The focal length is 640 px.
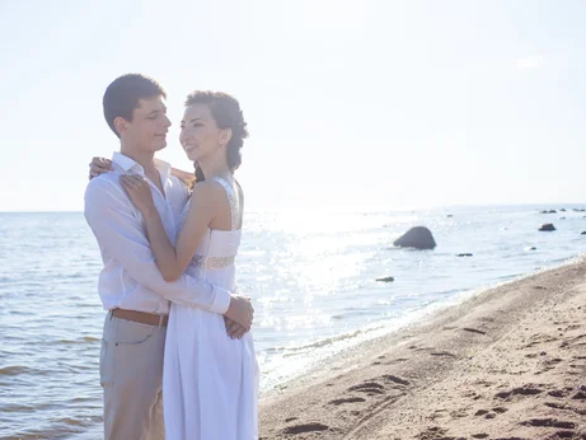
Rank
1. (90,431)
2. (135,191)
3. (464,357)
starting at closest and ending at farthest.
(135,191), (90,431), (464,357)

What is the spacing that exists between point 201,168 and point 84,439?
211 inches

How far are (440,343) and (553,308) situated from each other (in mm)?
3838

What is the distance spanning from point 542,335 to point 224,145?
7.71 meters

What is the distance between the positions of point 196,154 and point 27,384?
816 centimetres

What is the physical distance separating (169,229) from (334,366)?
745 centimetres

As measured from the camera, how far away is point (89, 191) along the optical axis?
342cm

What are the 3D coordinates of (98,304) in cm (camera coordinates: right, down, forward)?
(-599, 260, 1938)

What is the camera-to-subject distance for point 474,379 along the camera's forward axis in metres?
7.76

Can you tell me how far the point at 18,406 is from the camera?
894 centimetres

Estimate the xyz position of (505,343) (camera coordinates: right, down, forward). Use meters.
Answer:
(3.22, 1.88, 9.93)

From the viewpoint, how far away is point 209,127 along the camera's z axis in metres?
3.63

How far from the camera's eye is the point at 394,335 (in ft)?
42.9

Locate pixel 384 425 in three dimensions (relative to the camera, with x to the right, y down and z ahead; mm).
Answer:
(941, 2120, 6682)

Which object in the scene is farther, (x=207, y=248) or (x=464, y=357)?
(x=464, y=357)

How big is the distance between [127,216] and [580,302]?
11.7 metres

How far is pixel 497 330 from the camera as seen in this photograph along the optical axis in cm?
1172

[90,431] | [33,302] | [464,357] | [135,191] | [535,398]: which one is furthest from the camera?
[33,302]

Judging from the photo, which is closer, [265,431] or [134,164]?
[134,164]

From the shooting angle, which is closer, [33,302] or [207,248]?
[207,248]

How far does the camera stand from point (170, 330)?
136 inches

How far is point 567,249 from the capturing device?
121 ft

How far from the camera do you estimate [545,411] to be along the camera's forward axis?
5829 millimetres
